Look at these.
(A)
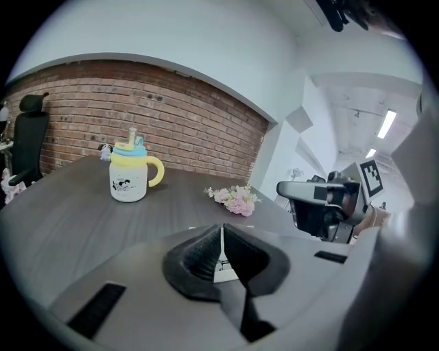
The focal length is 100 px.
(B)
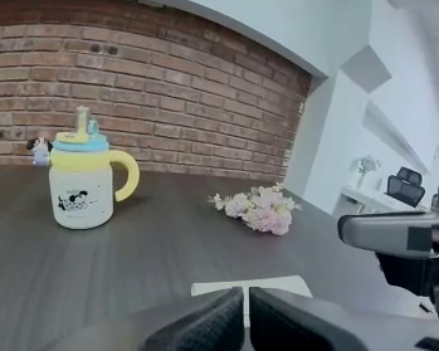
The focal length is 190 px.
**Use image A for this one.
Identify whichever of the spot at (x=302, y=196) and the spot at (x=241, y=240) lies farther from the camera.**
the spot at (x=302, y=196)

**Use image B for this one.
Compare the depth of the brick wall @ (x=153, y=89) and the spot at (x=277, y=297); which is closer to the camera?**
the spot at (x=277, y=297)

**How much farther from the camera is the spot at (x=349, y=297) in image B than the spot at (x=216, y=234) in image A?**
152 millimetres

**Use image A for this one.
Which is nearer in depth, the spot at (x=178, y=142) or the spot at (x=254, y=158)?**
the spot at (x=178, y=142)

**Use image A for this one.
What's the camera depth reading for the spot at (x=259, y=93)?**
approximately 721 millimetres

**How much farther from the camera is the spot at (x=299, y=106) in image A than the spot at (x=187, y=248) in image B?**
381 millimetres

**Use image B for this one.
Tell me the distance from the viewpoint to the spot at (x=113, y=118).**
approximately 734 millimetres

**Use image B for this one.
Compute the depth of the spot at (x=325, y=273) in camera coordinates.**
approximately 302 millimetres

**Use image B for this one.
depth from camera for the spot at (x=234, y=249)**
approximately 345 millimetres

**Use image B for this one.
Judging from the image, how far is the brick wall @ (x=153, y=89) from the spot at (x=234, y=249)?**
approximately 722 millimetres

